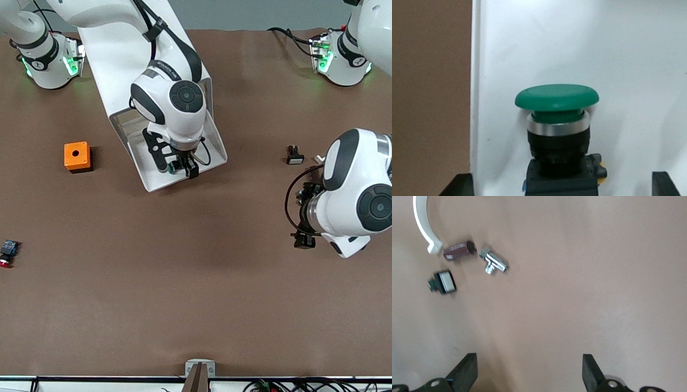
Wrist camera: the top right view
What's the straight-line gap from fingertip to the button at (558, 152)? In centimeters, please. Digits only. 3.8
